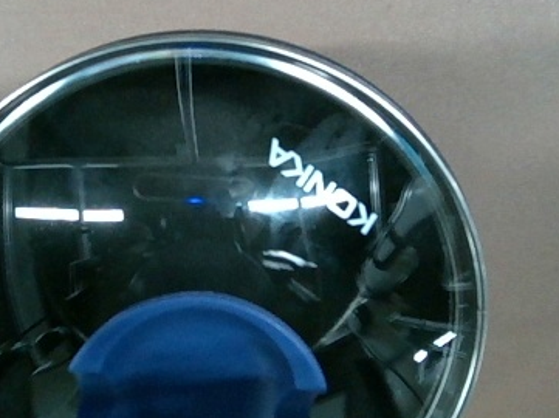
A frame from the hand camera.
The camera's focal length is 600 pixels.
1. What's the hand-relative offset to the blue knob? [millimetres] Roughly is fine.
4 to the right; 16 up; 28 back
